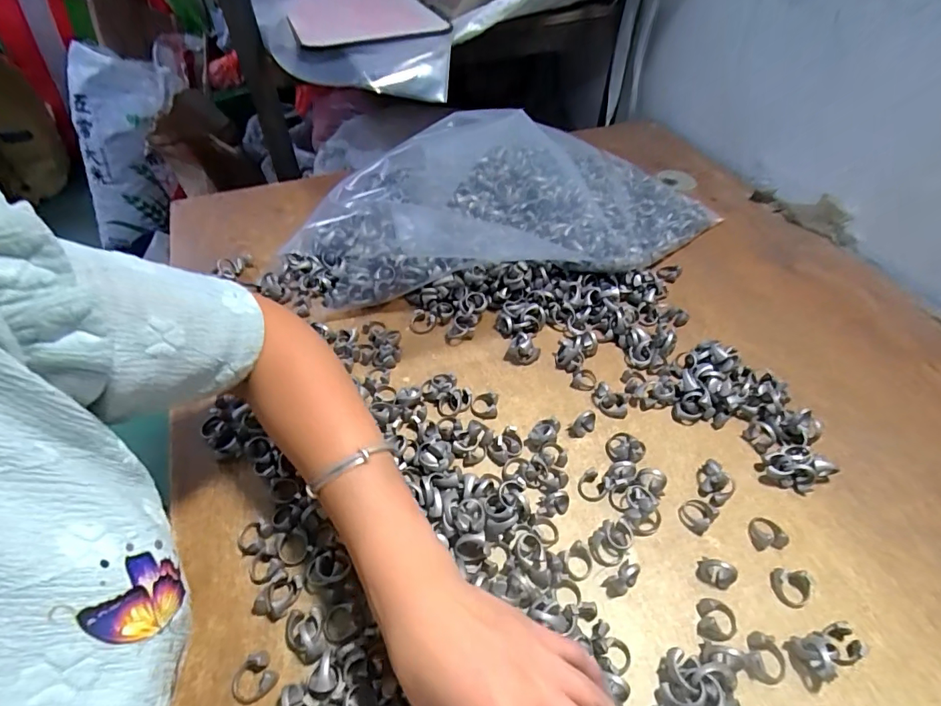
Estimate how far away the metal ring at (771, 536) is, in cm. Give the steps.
Endpoints: (748, 535), (788, 535)
Real size ≈ 3.1 cm
Size in pixels = 788 - 748 = 40 px
Focal length ≈ 470 px
Depth = focal length · real size / size in pixels = 470 · 3.1 / 40 = 36.4 cm
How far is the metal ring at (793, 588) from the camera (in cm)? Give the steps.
Endpoints: (770, 586), (812, 586)
Real size ≈ 2.9 cm
Size in pixels = 812 - 770 = 42 px
Depth = focal length · real size / size in pixels = 470 · 2.9 / 42 = 32.5 cm
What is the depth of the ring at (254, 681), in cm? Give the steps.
Endpoints: (270, 659), (233, 697)
Real size ≈ 3.3 cm
Size in pixels = √((270 - 233)² + (697 - 659)²) = 53 px
Depth = focal length · real size / size in pixels = 470 · 3.3 / 53 = 29.3 cm
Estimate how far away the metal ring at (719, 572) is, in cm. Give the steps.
Endpoints: (697, 563), (737, 579)
Real size ≈ 3.0 cm
Size in pixels = √((737 - 697)² + (579 - 563)²) = 43 px
Depth = focal length · real size / size in pixels = 470 · 3.0 / 43 = 32.8 cm
